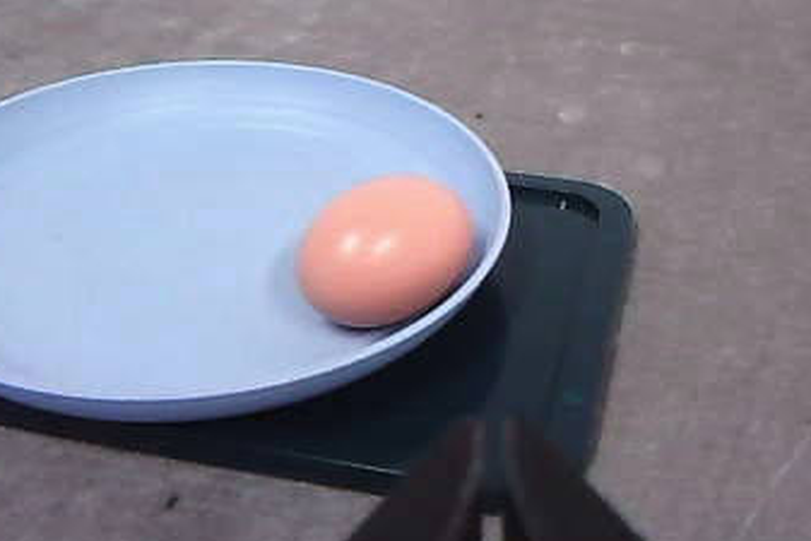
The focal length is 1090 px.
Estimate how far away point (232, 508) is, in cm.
28.3
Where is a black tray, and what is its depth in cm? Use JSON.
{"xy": [523, 352], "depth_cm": 33.5}
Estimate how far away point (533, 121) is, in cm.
47.7
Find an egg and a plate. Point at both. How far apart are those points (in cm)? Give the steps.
Egg: pixel (388, 248), depth ≈ 31.9 cm
Plate: pixel (85, 248), depth ≈ 36.5 cm
Offset in the image plane ≈ 10.6 cm
Depth offset = 36.5 - 31.9 = 4.6 cm
Total distance = √(offset in the image plane² + depth offset²) = √(10.6² + 4.6²) = 11.6 cm
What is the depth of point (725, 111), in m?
0.49
